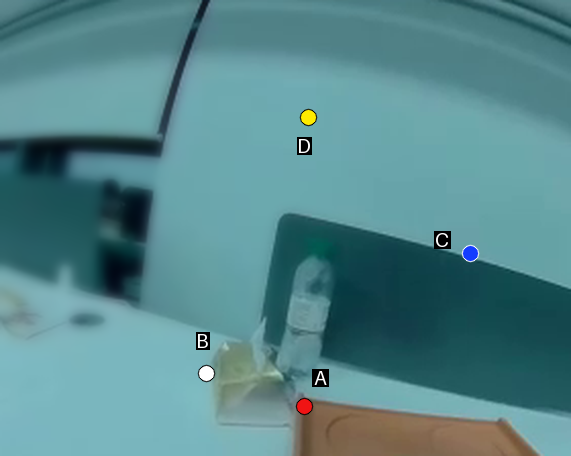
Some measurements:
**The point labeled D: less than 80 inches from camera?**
yep

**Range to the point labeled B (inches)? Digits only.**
17.5

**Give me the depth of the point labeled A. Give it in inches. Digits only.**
10.4

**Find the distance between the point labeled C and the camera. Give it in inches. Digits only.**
27.7

